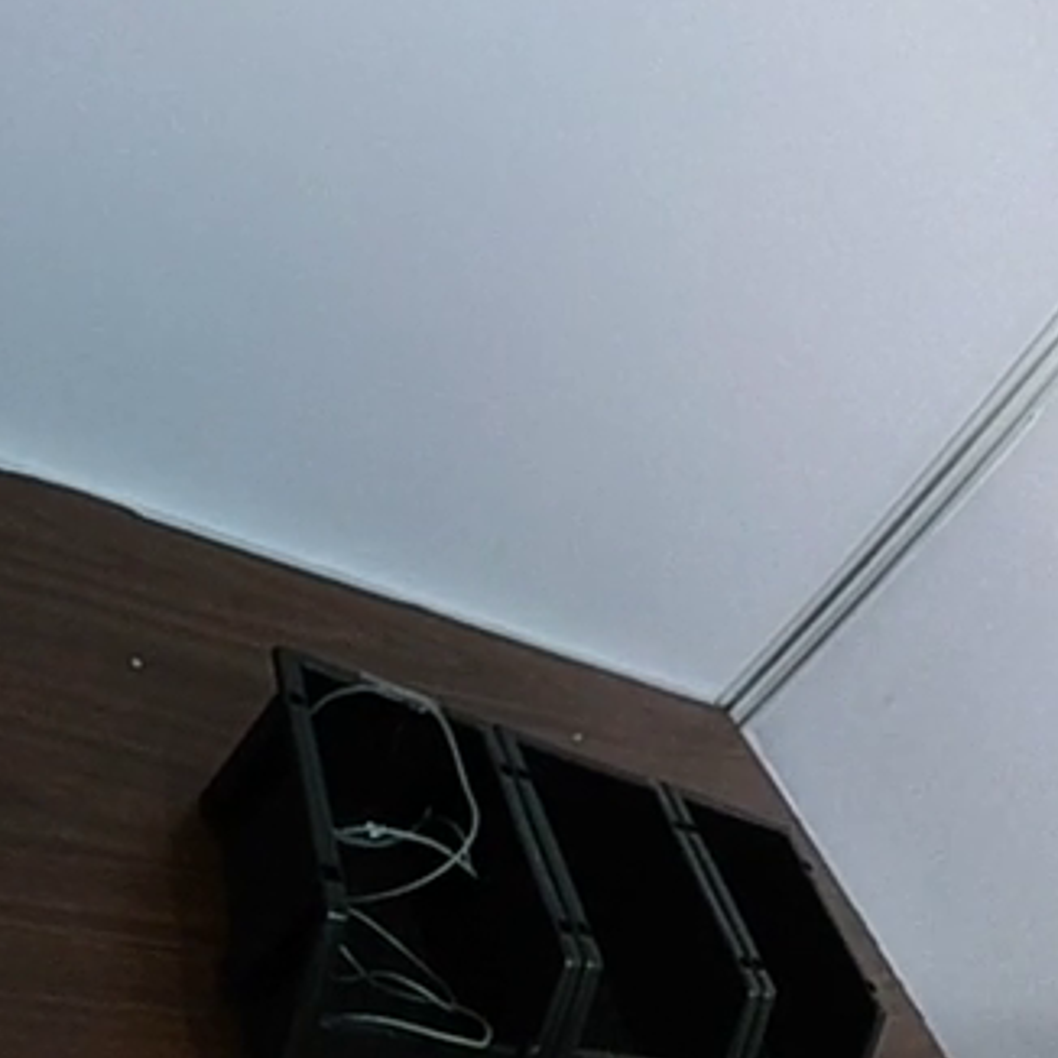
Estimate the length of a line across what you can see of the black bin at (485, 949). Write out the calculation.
Actual size ≈ 13.6 cm
Edges: (226, 862), (556, 891)
Size in pixels = √((556 − 226)² + (891 − 862)²) = 331 px
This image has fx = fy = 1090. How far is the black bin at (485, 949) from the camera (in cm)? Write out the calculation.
Distance = focal length × actual size ÷ size in pixels = 1090 × 13.6 ÷ 331 = 44.8 cm
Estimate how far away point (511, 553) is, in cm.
79.5
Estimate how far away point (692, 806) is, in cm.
58.3
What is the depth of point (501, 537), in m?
0.780
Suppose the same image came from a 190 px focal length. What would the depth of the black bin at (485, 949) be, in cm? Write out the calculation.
Distance = focal length × actual size ÷ size in pixels = 190 × 13.6 ÷ 331 = 7.8 cm
